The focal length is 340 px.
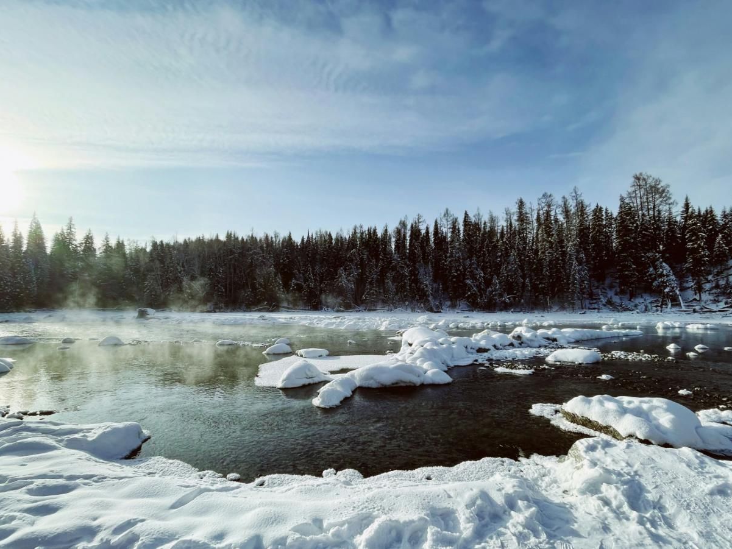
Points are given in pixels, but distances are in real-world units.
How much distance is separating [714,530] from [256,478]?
770 centimetres

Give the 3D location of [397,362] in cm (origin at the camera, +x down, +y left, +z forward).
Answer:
(428, -154, 1669)

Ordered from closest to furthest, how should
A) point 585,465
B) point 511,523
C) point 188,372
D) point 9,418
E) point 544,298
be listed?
1. point 511,523
2. point 585,465
3. point 9,418
4. point 188,372
5. point 544,298

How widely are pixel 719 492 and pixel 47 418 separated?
16450mm

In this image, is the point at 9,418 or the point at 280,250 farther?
the point at 280,250

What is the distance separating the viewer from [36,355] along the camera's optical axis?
75.6 feet

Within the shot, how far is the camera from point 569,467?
675cm

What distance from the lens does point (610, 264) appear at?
56175 mm

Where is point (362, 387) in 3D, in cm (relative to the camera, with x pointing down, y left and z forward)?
(489, 10, 1483)

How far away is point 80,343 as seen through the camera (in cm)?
2872

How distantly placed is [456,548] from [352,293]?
63.6 m

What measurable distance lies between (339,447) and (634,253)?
58.3 m

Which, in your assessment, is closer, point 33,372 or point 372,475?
point 372,475

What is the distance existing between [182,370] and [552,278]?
53.0m

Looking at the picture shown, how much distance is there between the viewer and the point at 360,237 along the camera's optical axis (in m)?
77.1

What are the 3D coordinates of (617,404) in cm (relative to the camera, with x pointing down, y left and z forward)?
(366, -707, 944)

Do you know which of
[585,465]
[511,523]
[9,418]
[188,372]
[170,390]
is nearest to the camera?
[511,523]

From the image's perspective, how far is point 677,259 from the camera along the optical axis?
5229 centimetres

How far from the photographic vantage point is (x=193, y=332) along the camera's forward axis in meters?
36.2

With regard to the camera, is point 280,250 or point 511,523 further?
point 280,250

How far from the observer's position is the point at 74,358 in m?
22.0

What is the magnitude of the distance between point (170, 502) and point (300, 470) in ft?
9.49

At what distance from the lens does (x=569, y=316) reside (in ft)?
156
